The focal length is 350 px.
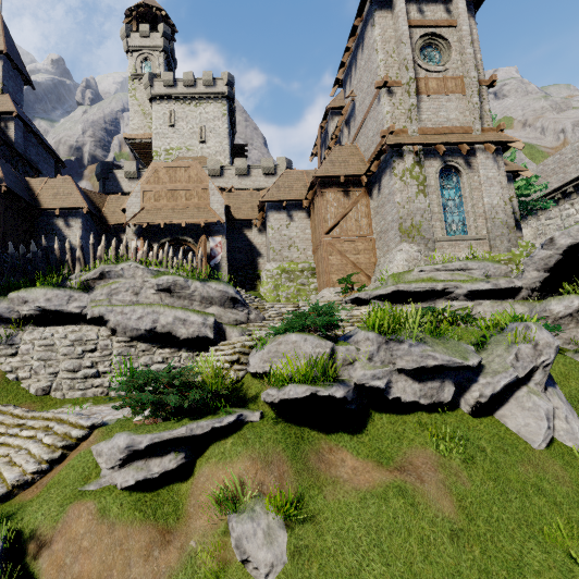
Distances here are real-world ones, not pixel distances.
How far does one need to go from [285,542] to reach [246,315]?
10.0 m

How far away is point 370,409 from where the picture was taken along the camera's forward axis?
28.5 feet

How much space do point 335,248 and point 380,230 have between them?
8.74 feet

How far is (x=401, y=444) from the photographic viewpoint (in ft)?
25.8

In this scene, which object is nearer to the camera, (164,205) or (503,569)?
(503,569)

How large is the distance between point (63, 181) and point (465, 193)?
25155 mm

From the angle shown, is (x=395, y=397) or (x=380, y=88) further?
(x=380, y=88)

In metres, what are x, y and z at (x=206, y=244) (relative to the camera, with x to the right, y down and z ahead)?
(-5.23, -2.76, 21.50)

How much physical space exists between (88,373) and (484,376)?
12.6 metres

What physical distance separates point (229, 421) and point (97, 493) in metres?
2.79

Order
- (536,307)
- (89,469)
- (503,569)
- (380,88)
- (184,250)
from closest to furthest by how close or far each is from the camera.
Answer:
1. (503,569)
2. (89,469)
3. (536,307)
4. (380,88)
5. (184,250)

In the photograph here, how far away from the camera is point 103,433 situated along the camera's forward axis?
7686mm

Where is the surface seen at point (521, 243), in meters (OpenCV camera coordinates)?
(13.62, -2.66, 21.69)

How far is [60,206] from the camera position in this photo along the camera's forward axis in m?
21.4

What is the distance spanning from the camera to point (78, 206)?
21432 millimetres

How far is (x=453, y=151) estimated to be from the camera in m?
19.0

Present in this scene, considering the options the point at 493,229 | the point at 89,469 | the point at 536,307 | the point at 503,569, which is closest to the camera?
the point at 503,569

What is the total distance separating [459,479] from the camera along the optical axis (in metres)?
6.99

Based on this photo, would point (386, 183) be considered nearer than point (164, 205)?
Yes

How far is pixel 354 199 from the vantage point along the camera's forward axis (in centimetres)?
2102

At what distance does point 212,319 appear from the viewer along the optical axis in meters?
13.5

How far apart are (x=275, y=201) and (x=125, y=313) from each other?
13.7 meters

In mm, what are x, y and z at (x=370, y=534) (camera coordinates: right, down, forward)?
(1405, 4306, 6012)
